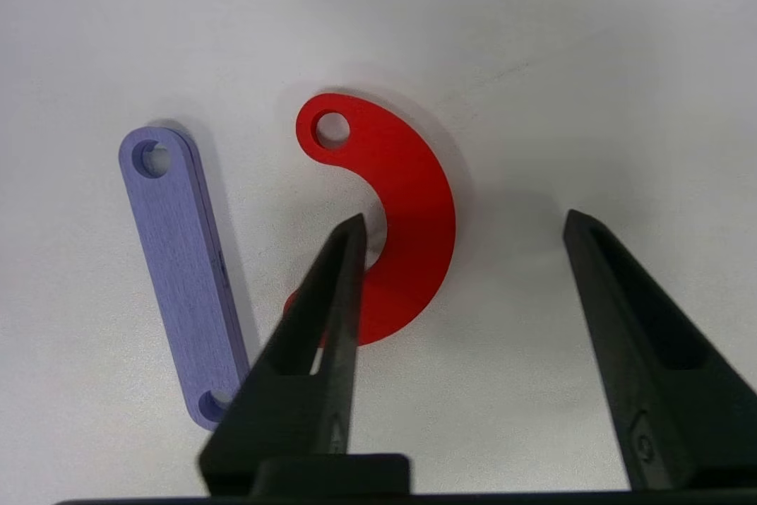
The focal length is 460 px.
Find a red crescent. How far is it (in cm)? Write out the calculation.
Location: (402, 217)
Opposite edges: (353, 96), (419, 313)
Apparent size = √((419 - 353)² + (313 - 96)²) = 227 px
Real size ≈ 5.9 cm
Distance = focal length · real size / apparent size = 460 · 5.9 / 227 = 12.0 cm
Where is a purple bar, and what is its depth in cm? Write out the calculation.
Location: (179, 270)
Opposite edges: (153, 285), (224, 265)
Apparent size = √((224 - 153)² + (285 - 265)²) = 74 px
Real size ≈ 1.9 cm
Distance = focal length · real size / apparent size = 460 · 1.9 / 74 = 11.8 cm
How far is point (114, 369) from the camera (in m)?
0.14
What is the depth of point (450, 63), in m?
0.12
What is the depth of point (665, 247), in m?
0.12
